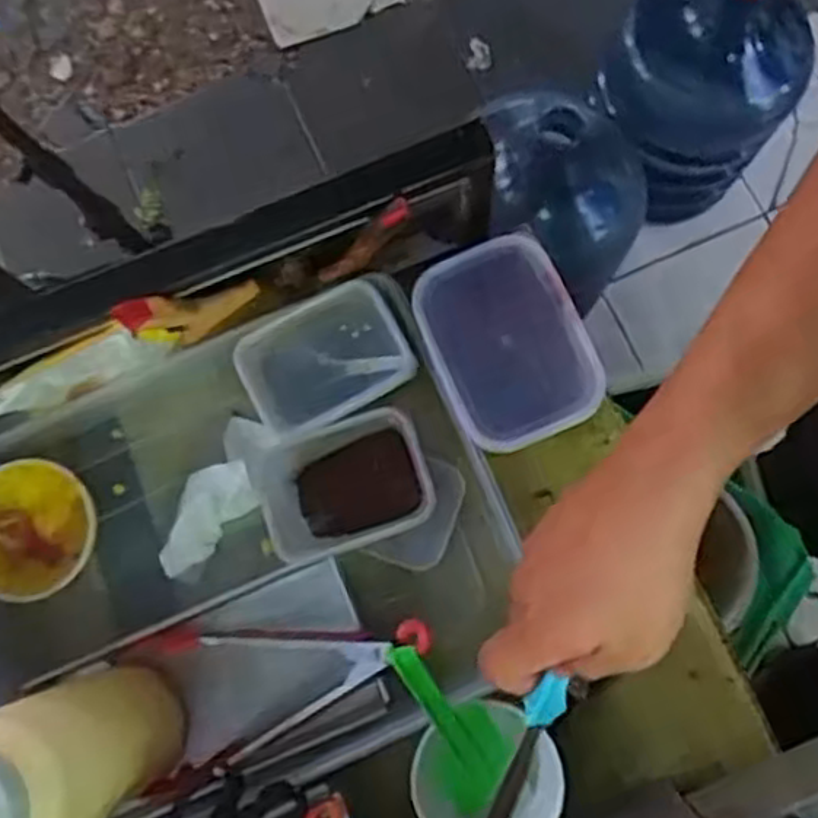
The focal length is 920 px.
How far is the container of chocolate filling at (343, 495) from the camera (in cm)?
62.2
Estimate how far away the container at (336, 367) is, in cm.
62.6
